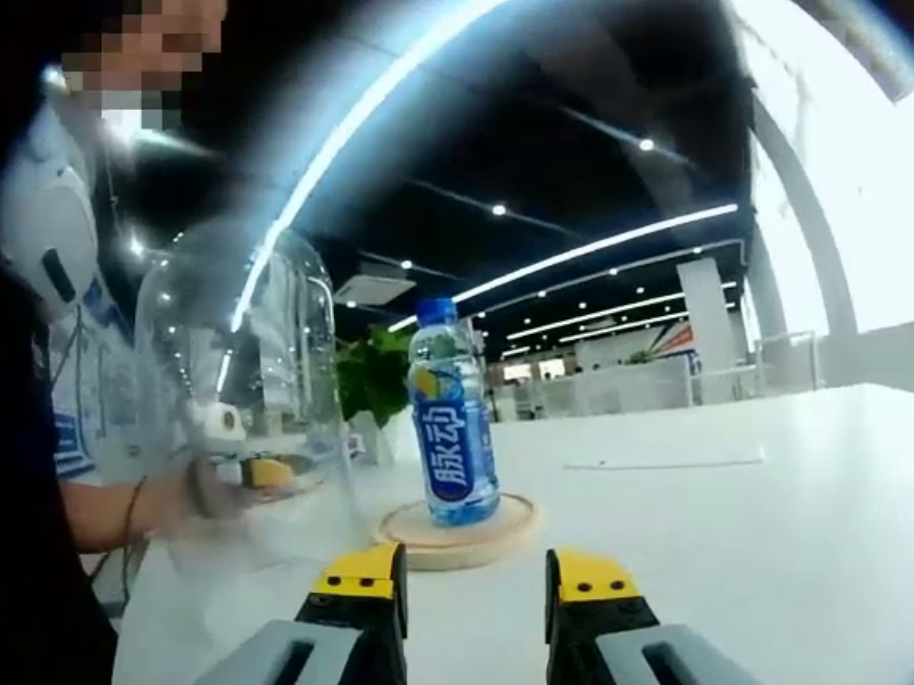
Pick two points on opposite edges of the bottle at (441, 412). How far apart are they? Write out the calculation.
True span ~ 6.3 cm
Endpoints: (414, 416), (485, 406)
Span in the image = sqrt((485 - 414)**2 + (416 - 406)**2) = 72 px
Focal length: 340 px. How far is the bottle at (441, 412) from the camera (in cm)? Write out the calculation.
Depth = focal length * true span / span in the image = 340 * 6.3 / 72 = 29.8 cm
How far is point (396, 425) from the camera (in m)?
0.730
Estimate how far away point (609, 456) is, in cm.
52.0
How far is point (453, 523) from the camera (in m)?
0.290
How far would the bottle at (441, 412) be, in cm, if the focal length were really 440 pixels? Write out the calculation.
Depth = focal length * true span / span in the image = 440 * 6.3 / 72 = 38.5 cm
